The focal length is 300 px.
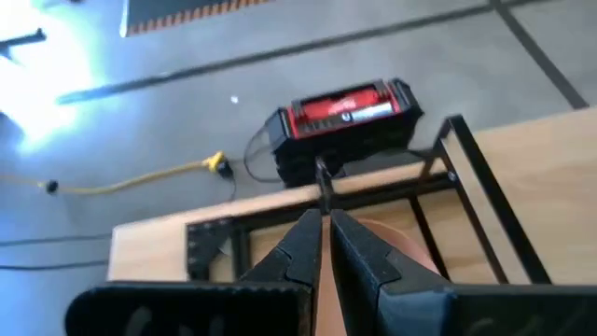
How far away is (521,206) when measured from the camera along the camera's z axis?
0.229 m

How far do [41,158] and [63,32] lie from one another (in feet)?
3.674

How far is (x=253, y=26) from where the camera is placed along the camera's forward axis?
6.402 feet

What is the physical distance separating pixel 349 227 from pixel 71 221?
177.2 cm

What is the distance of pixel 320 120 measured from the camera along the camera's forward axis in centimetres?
103.1

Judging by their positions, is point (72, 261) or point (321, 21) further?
point (321, 21)

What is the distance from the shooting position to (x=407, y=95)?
103.9 cm

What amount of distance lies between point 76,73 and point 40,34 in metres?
0.575

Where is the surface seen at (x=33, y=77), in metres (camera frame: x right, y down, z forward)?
(-1.772, -0.613, 1.980)

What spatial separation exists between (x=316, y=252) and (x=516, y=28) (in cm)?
220.5

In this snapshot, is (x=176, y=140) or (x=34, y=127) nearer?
(x=176, y=140)

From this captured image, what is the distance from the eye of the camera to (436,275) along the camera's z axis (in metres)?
0.062

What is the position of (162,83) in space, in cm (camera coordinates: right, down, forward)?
(-82.6, -52.1, 180.1)

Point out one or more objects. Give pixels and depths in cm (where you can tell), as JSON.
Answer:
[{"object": "yellow cable", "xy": [140, 177]}, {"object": "red-and-black case", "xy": [347, 111], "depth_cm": 103.8}]

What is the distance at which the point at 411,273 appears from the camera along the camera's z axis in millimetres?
62

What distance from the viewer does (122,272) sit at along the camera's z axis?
0.385 m

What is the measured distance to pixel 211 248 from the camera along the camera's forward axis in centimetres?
36.8

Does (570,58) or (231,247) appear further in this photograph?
(570,58)
